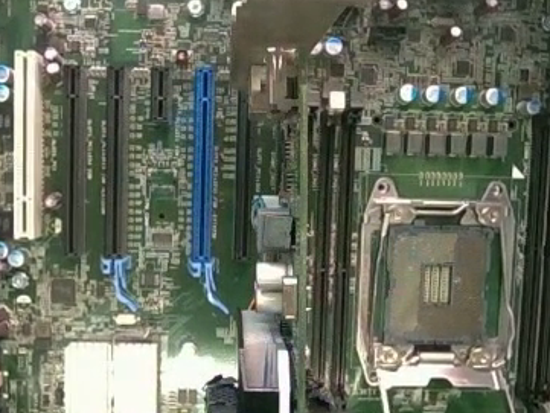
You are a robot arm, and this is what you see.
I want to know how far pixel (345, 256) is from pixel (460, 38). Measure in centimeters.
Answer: 11.8 cm.
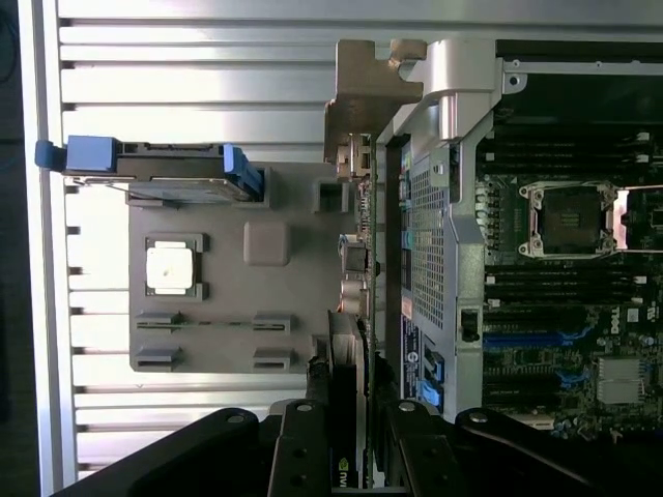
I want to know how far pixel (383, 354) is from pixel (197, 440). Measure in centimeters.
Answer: 32.6 cm.
